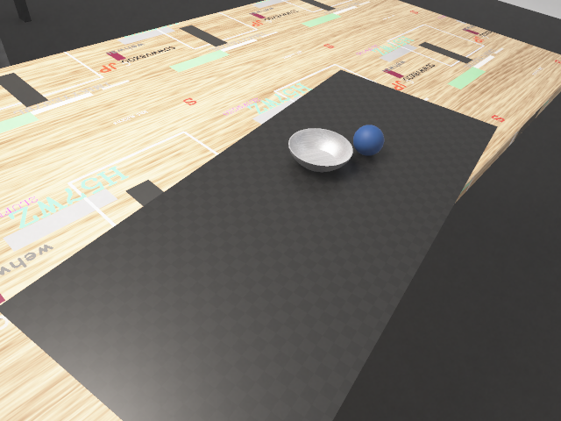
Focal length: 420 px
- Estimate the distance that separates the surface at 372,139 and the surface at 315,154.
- About 7.4 cm.
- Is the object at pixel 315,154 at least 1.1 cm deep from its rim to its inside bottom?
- Yes.
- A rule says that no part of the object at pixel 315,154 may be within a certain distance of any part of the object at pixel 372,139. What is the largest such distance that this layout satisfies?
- About 1.1 cm.
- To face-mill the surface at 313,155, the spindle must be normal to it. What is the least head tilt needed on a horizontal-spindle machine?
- About 90 deg.
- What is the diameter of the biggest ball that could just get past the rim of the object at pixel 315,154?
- About 7.8 cm.
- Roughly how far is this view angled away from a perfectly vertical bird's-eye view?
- About 47 deg.
